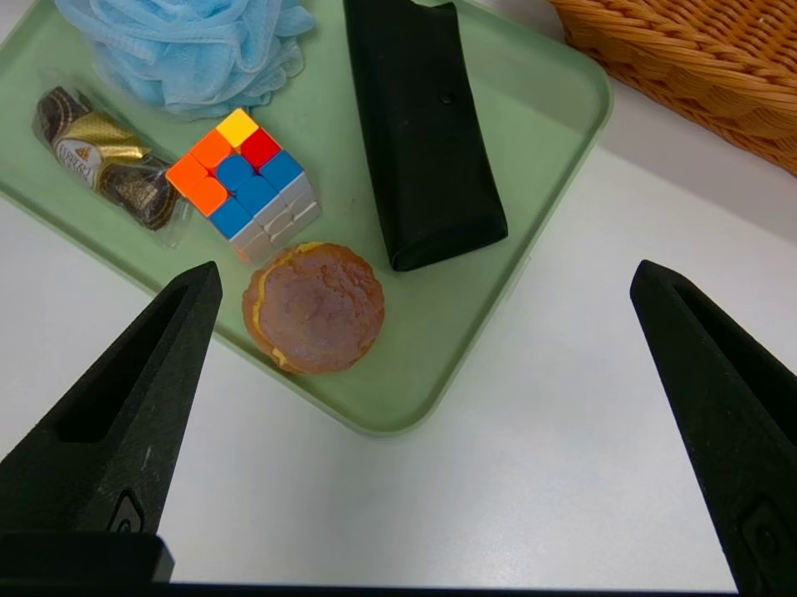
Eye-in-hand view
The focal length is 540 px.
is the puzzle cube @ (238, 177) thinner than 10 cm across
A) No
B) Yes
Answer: B) Yes
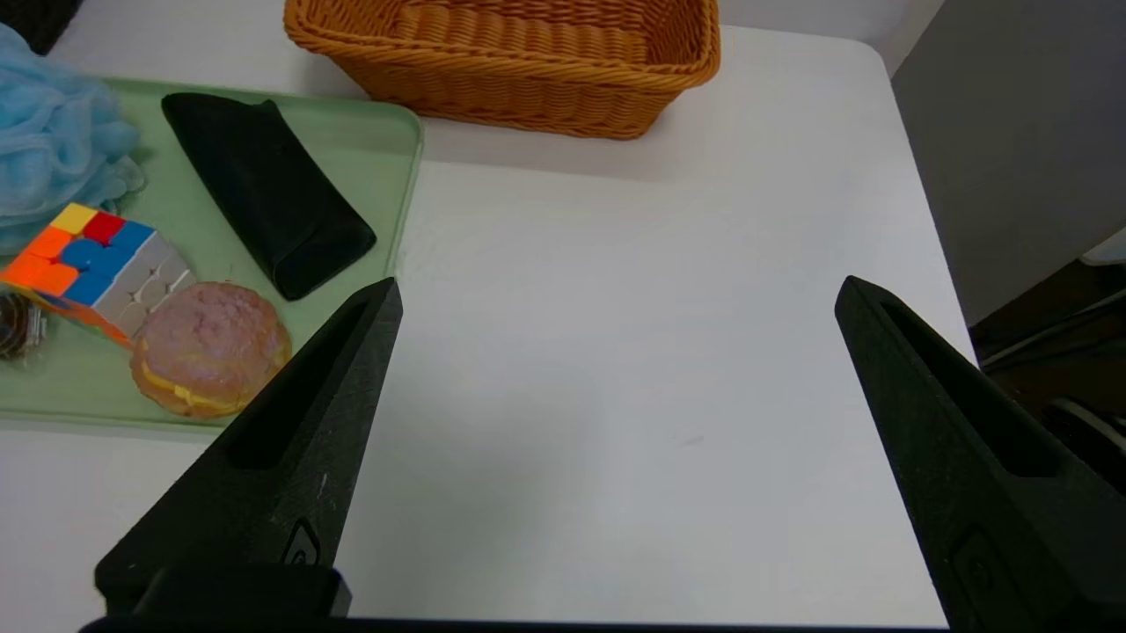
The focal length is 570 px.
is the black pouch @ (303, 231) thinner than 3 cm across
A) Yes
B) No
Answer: B) No
